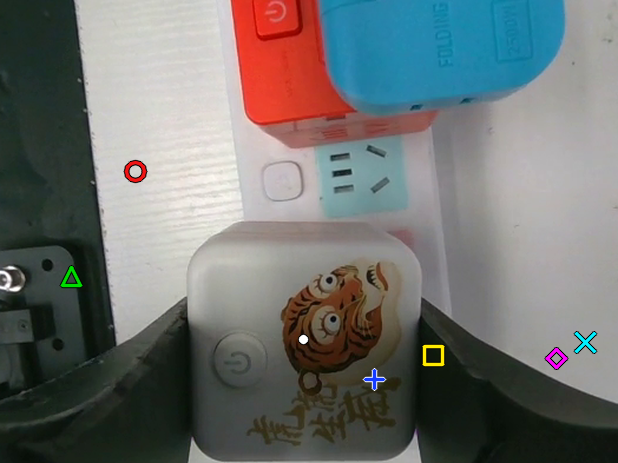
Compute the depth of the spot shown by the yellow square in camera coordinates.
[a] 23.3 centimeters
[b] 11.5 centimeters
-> b
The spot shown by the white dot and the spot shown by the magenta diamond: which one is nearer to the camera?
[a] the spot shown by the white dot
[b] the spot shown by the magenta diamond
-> a
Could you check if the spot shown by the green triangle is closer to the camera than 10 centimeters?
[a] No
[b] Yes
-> a
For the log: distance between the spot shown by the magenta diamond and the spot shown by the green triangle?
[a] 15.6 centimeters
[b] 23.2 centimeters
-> b
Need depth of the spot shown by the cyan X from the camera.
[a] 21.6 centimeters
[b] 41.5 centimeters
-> a
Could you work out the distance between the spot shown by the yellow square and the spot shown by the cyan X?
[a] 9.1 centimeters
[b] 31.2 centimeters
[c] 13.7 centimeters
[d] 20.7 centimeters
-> c
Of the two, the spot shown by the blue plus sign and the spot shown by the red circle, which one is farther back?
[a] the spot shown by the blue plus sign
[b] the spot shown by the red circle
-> b
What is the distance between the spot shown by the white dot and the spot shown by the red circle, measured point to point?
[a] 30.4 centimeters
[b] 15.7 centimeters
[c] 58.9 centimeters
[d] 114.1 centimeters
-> b
